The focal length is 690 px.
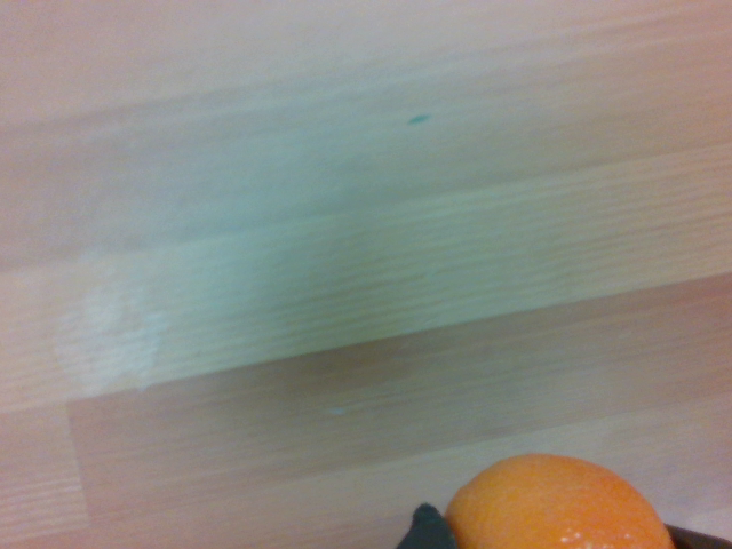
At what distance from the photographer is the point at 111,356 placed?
201 millimetres

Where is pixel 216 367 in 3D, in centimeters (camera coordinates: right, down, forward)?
(-4.4, 2.7, 20.6)

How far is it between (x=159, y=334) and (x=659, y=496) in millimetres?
165

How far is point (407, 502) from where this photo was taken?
0.217 meters

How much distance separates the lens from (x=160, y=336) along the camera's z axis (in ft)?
0.665

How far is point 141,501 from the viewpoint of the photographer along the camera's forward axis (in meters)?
0.207

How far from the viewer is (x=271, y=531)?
21.3 centimetres

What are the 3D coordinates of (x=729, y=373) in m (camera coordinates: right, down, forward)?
(0.116, 0.031, 0.224)

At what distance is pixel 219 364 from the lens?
20.6 centimetres

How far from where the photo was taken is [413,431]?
0.707 feet

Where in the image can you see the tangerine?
(555, 509)

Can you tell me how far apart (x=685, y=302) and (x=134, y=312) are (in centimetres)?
16.9

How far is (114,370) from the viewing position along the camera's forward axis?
0.202 meters
